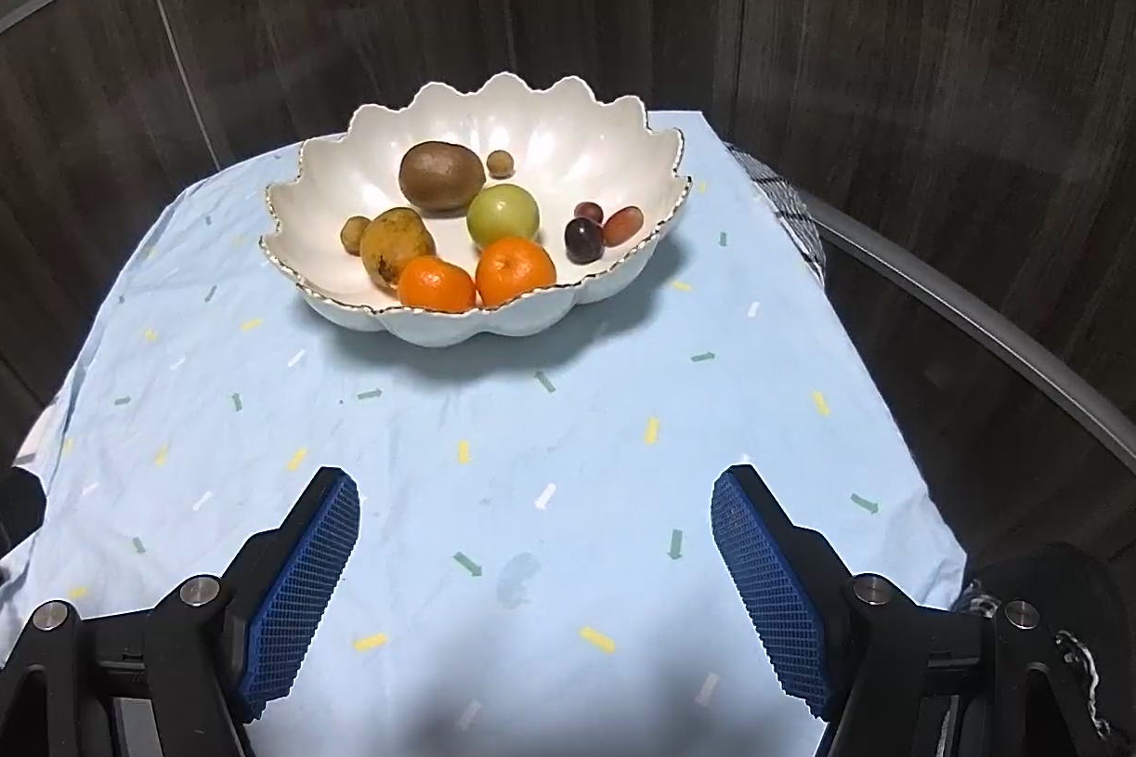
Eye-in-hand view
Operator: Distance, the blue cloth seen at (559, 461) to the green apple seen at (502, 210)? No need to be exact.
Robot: 16 centimeters
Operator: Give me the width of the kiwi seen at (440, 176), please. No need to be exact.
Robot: 6 centimeters
